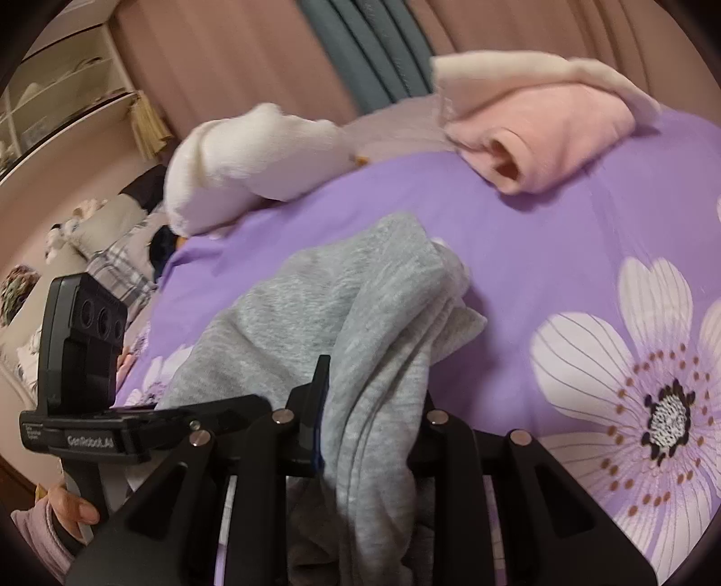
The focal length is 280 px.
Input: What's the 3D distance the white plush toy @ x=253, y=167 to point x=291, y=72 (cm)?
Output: 94.2 centimetres
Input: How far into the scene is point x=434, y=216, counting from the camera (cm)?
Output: 26.5 centimetres
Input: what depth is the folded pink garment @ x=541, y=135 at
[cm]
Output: 16.2 centimetres
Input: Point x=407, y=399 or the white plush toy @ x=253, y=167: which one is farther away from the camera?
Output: The white plush toy @ x=253, y=167
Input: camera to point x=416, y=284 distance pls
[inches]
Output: 3.9 inches
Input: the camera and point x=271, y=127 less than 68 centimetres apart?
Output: Yes
